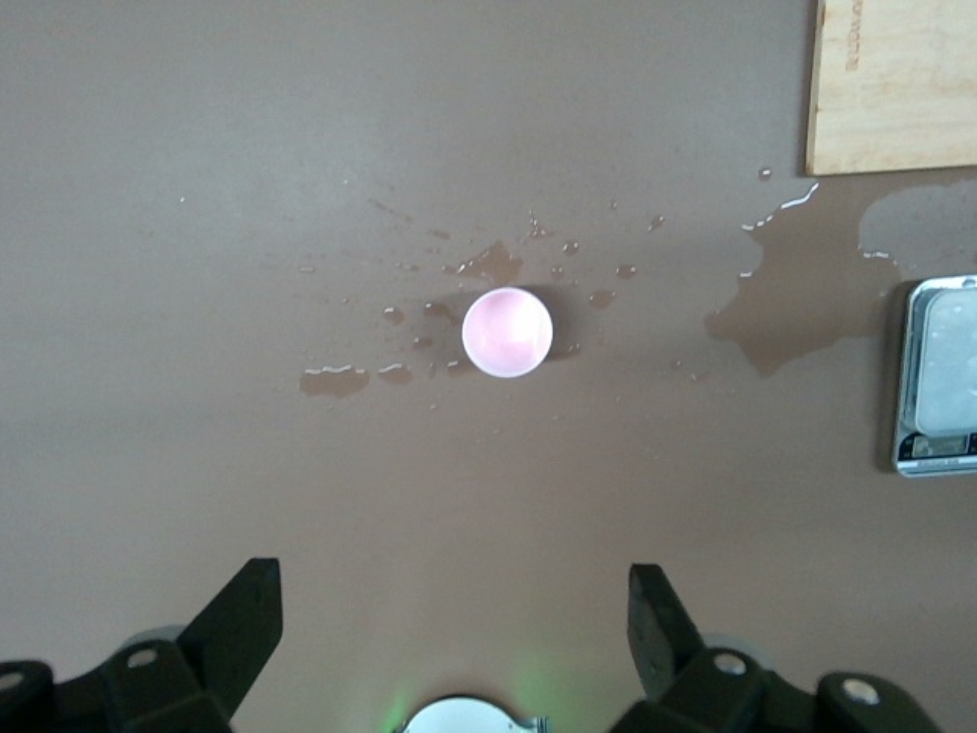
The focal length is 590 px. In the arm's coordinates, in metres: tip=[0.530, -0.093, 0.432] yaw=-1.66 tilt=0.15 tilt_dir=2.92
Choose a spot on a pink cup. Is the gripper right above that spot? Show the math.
Pink cup: at (507, 329)
Where the gripper would land: (491, 331)
Error right in the image ≈ 0.016 m
Error up in the image ≈ 0.009 m
Image right, in the arm's axes = (cos(yaw), sin(yaw)) = (cos(-1.66), sin(-1.66)) = (-0.089, -0.996)
Image up, in the arm's axes = (-sin(yaw), cos(yaw)) = (0.996, -0.089)
Move = error right × image right + error up × image up = 0.016 × (-0.089, -0.996) + 0.009 × (0.996, -0.089) = (0.008, -0.017) m
New position = tip + move = (0.530, -0.093) + (0.008, -0.017) = (0.538, -0.110) m
Distance to move = √(0.008² + (-0.017)²) = 0.019 m
Lined up (within 0.02 m)? 0.019 < 0.02, so yes
